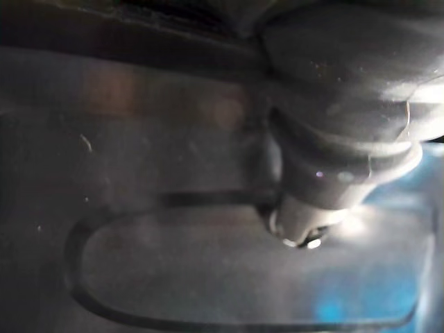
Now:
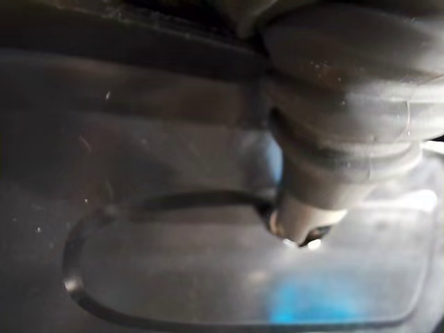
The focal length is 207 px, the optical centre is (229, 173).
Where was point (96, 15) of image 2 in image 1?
on the gripper
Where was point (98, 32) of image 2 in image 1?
on the gripper
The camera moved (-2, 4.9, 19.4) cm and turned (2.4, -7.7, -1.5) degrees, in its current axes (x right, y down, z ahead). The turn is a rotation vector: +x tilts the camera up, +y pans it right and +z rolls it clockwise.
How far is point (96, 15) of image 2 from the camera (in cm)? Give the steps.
In image 1: it moves with the camera, so can't triangulate
Estimated depth ~ 6.7 cm
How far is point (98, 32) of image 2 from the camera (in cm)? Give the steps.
In image 1: it moves with the camera, so can't triangulate
Estimated depth ~ 6.8 cm
